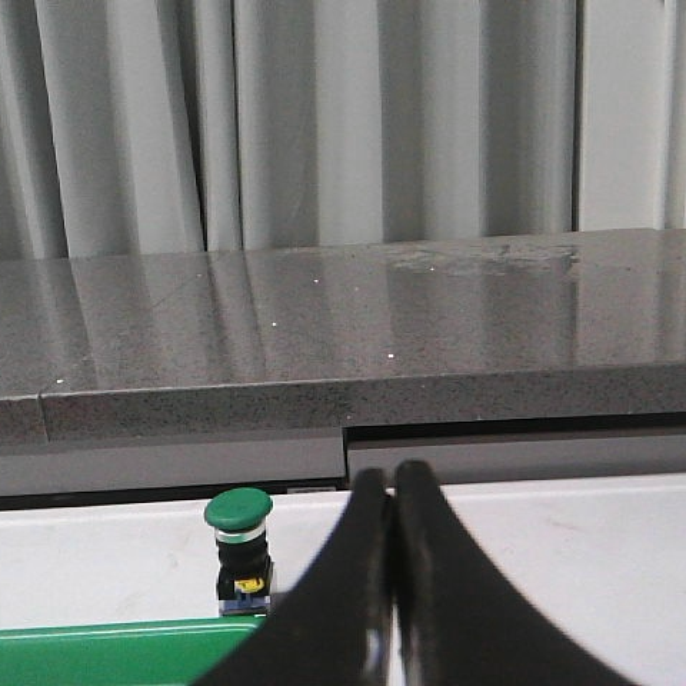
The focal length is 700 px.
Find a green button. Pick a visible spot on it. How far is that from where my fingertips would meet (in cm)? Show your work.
Where the fingertips would meet: at (403, 519), depth ≈ 11.7 cm
Green button: at (240, 543), depth ≈ 39.7 cm
Forward = object depth − fingertip depth = 39.7 − 11.7 = 28.0 cm
Right of the fingertips ≈ -8.4 cm
Down from the fingertips ≈ 9.0 cm
Straight-line distance = √(forward² + right² + down²) = √(28.0² + (-8.4)² + 9.0²) = 30.6 cm
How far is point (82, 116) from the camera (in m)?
1.082
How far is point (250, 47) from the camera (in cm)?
103.0
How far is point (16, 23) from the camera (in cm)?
104.0
